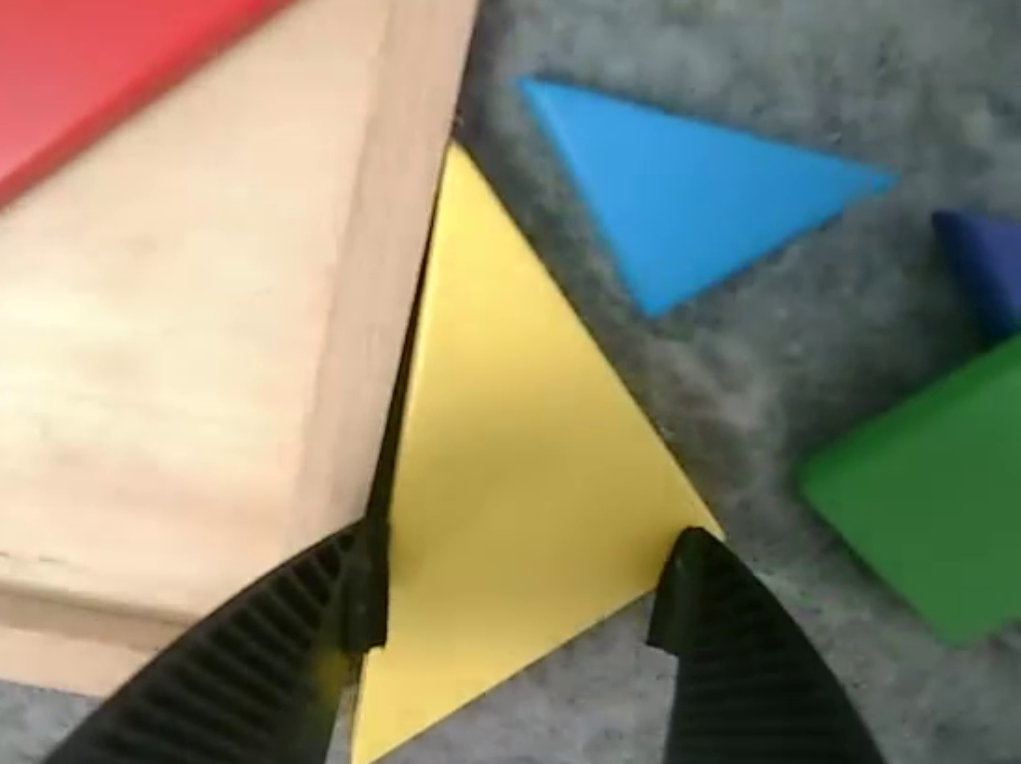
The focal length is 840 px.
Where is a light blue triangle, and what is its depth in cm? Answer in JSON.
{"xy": [687, 179], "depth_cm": 10.6}
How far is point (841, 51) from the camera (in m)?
0.11
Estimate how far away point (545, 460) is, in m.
0.12
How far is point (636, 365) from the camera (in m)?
0.12
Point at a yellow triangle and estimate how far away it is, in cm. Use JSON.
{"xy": [519, 434], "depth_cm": 11.6}
